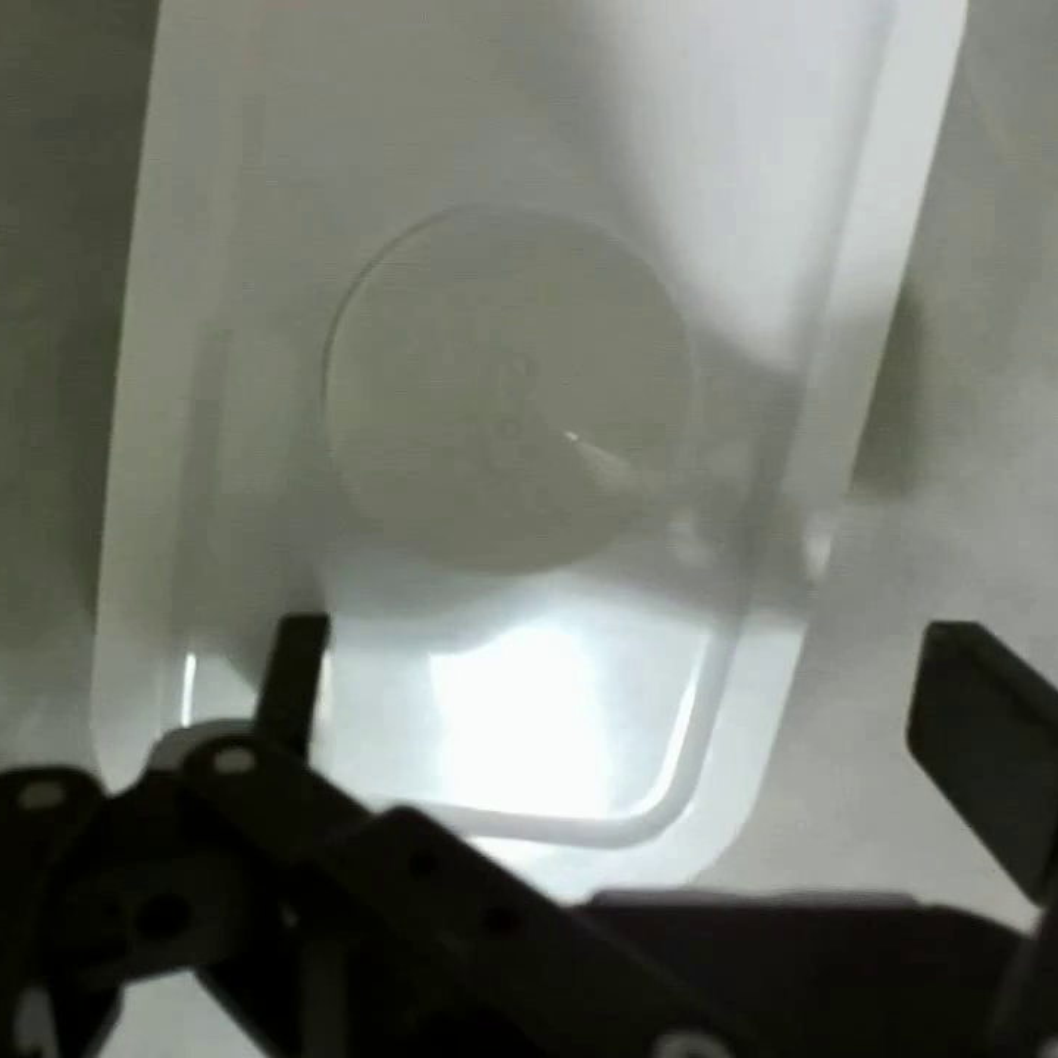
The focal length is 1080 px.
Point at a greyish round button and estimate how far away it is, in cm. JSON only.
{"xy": [513, 391], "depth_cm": 17.7}
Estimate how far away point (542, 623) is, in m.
0.188
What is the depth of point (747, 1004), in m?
0.084
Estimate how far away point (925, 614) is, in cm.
20.5
